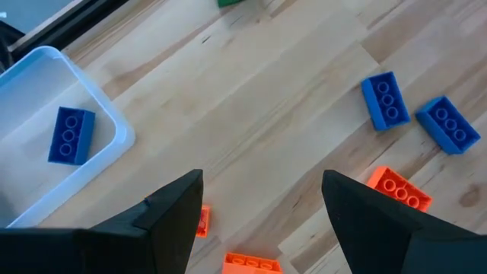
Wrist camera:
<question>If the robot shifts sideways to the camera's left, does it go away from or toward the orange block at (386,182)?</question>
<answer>away from</answer>
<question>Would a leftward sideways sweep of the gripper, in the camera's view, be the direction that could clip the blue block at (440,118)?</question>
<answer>no</answer>
